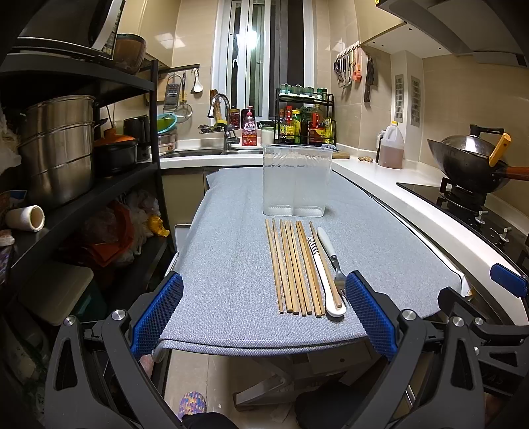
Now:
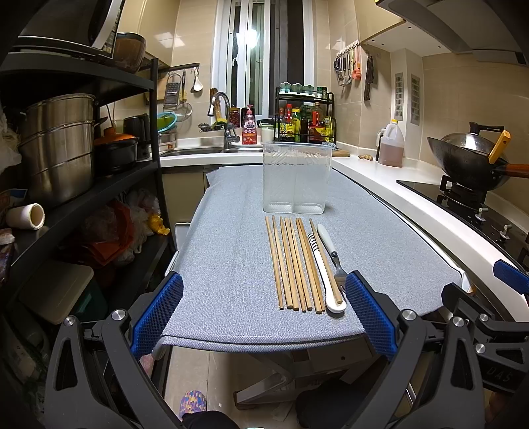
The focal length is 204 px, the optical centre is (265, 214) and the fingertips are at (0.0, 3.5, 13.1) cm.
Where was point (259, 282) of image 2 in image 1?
[259, 286]
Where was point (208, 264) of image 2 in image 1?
[208, 268]
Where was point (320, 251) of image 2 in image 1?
[320, 255]
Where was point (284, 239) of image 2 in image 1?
[284, 242]
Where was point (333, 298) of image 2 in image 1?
[332, 302]
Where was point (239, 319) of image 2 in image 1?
[239, 323]
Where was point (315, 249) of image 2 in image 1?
[315, 253]
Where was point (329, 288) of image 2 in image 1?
[328, 292]
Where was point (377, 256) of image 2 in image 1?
[376, 260]
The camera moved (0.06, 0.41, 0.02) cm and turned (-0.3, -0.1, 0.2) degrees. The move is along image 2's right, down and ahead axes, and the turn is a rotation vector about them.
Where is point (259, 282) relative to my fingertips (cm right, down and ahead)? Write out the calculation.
Same point in image 1: (259, 286)
Lens distortion: small
Without the rotation = (259, 286) rotated by (0.3, 0.1, -0.2) degrees = (260, 285)
Shift in y = 285 - 282 = 3 px, too small to triangulate
Depth ≈ 25.7 cm
Right of the camera ≈ -0.7 cm
Down from the camera ≈ 8.9 cm
Offset = (right, down, depth) - fingertips = (-0.7, 8.9, 25.7) - (0.0, 3.5, 13.1) = (-0.7, 5.4, 12.6) cm
If I closed now, would that point be between the fingertips? no
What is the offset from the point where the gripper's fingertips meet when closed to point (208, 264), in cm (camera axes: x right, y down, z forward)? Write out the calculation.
Same point in image 1: (208, 268)
Lens distortion: small
Without the rotation = (208, 268) rotated by (0.3, 0.1, -0.2) degrees = (209, 267)
Shift in y = 267 - 264 = 3 px, too small to triangulate
Depth ≈ 28.4 cm
Right of the camera ≈ -8.3 cm
Down from the camera ≈ 7.3 cm
Offset = (right, down, depth) - fingertips = (-8.3, 7.3, 28.4) - (0.0, 3.5, 13.1) = (-8.3, 3.8, 15.3) cm
If I closed now, would that point be between the fingertips? no
